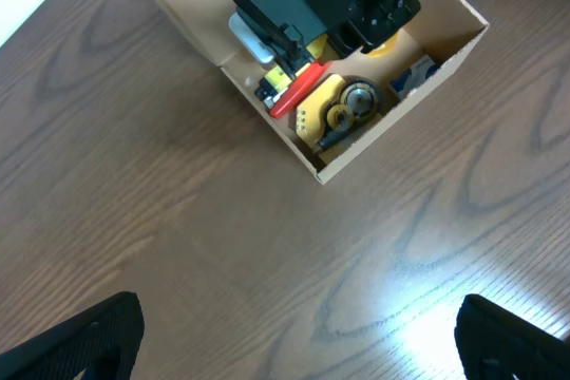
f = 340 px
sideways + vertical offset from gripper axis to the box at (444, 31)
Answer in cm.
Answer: 14.1 cm right / 6.6 cm up
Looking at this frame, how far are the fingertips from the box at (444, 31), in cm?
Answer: approximately 32.5 cm
